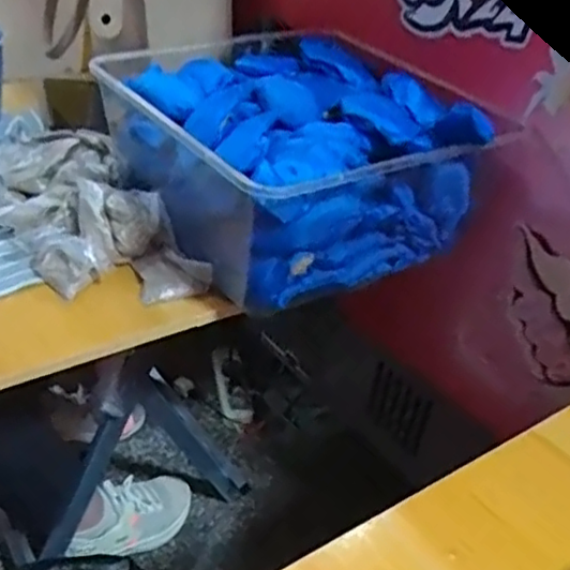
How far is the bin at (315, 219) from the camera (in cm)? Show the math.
Edges: (110, 138), (506, 138)
True size ~ 40.9 cm
Size in the image = 506 - 110 = 396 px
Focal length ~ 700 px
Depth = focal length * true size / size in the image = 700 * 40.9 / 396 = 72.3 cm
